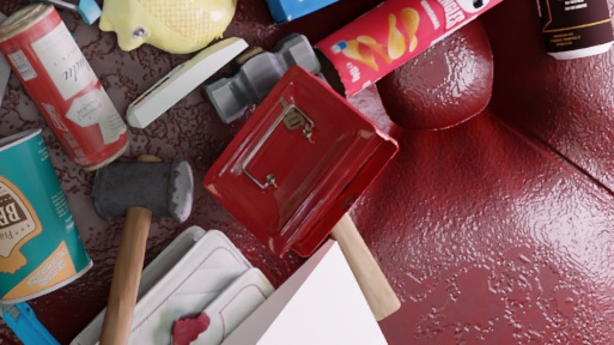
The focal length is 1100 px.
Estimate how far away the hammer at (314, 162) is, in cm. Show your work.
Edge pixels: (210, 82), (401, 306)
Physical size across the line of sight ~ 31.3 cm
Size in the image = sqrt((401 - 210)**2 + (306 - 82)**2) = 294 px
Depth = focal length * physical size / size in the image = 1100 * 31.3 / 294 = 117.1 cm
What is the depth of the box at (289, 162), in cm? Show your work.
Edge pixels: (349, 102), (246, 229)
Physical size across the line of sight ~ 16.2 cm
Size in the image = sqrt((349 - 246)**2 + (229 - 102)**2) = 164 px
Depth = focal length * physical size / size in the image = 1100 * 16.2 / 164 = 108.7 cm
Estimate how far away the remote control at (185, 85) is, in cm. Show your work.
Edge pixels: (127, 123), (239, 37)
Physical size across the line of sight ~ 14.6 cm
Size in the image = sqrt((239 - 127)**2 + (123 - 37)**2) = 141 px
Depth = focal length * physical size / size in the image = 1100 * 14.6 / 141 = 113.9 cm
